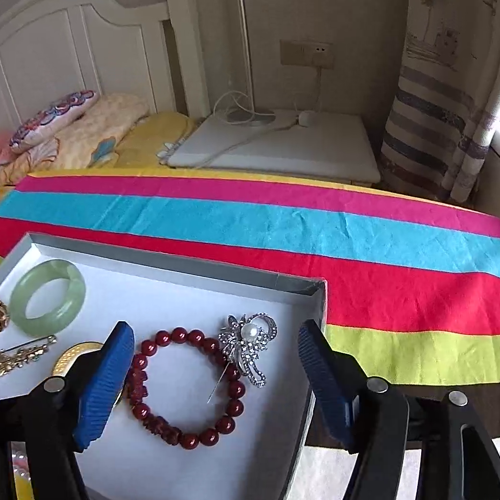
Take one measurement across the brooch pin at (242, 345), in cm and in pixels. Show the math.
Physical size ~ 2.9 cm
Edges: (219, 340), (263, 351)
Apparent size = sqrt((263 - 219)**2 + (351 - 340)**2) = 45 px
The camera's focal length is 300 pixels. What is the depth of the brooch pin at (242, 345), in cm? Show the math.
Distance from the camera = focal length * physical size / apparent size = 300 * 2.9 / 45 = 19.3 cm
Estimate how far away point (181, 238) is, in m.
0.277
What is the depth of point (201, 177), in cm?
34.9
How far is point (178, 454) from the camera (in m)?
0.143
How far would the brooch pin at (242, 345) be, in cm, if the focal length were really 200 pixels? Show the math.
Distance from the camera = focal length * physical size / apparent size = 200 * 2.9 / 45 = 12.9 cm
